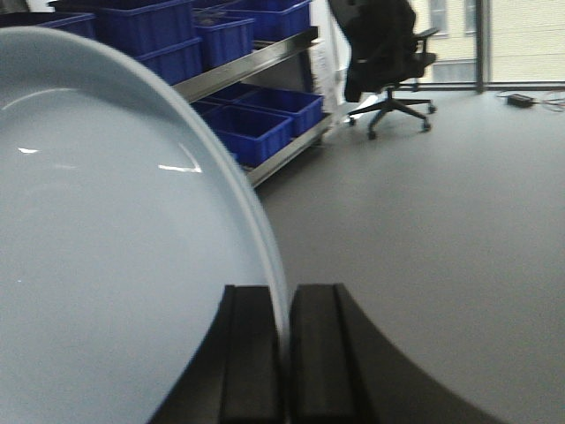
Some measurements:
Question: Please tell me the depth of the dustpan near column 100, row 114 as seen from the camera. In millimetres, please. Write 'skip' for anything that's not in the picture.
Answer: skip

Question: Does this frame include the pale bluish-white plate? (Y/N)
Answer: Y

